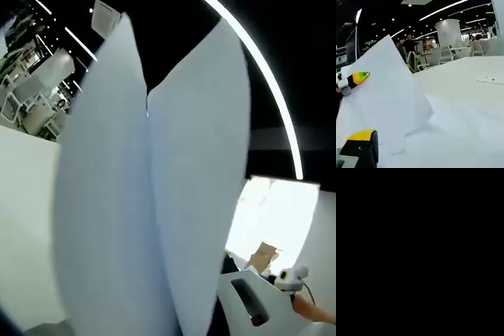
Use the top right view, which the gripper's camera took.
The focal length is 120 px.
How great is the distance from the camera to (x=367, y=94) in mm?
272

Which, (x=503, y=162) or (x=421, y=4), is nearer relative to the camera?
(x=503, y=162)

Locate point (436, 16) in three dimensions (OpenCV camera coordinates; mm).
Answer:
(637, -2998, 4648)

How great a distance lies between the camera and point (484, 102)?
0.233m

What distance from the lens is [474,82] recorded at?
0.374m

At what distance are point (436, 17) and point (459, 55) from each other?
2.590 metres

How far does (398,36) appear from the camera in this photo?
5.155 m

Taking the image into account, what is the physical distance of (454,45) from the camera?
16.637 ft

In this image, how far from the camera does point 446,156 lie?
13.3 centimetres

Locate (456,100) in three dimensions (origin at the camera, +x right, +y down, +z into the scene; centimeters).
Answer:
(8.8, 4.2, 28.0)

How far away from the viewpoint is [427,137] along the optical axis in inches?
7.12

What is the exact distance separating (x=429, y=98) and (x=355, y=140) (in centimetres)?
26.3

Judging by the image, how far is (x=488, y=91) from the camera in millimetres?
277

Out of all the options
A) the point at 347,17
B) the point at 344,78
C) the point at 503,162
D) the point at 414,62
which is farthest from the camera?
the point at 414,62

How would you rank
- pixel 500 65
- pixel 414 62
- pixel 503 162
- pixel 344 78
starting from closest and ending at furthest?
pixel 503 162 → pixel 344 78 → pixel 500 65 → pixel 414 62

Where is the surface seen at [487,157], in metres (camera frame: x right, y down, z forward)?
(0.077, 0.091, 0.108)

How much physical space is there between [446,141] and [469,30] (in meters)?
5.569

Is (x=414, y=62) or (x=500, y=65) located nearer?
(x=500, y=65)

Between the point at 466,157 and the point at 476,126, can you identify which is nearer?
the point at 466,157

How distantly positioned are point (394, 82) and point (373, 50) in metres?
0.155

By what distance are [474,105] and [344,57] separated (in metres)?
5.065

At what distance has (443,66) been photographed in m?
0.802

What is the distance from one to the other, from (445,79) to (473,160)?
39.6 centimetres
